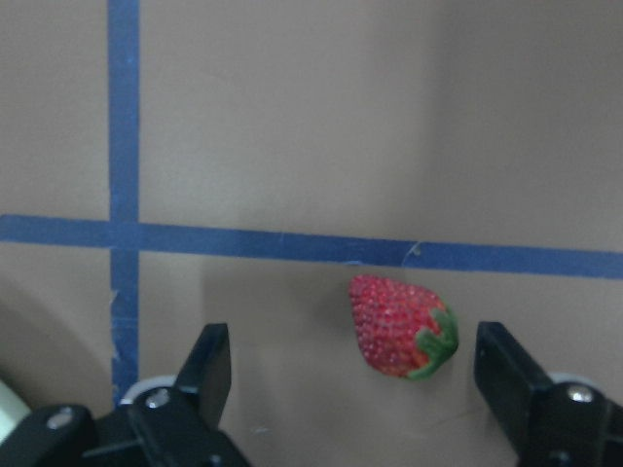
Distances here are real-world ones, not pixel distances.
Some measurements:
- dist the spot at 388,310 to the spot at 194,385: 61 mm
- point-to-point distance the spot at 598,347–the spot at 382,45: 137 mm
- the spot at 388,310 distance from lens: 140 mm
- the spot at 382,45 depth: 147 mm
